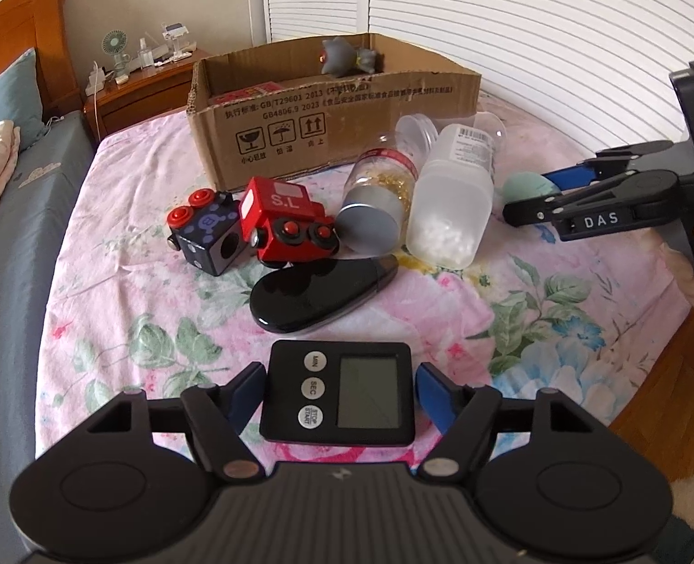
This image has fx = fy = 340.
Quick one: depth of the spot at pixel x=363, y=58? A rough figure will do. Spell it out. Thirty-eight centimetres.
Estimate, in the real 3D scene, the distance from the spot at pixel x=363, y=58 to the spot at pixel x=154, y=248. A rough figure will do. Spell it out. Thirty-six centimetres.
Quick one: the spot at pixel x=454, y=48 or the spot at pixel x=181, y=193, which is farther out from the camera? The spot at pixel x=454, y=48.
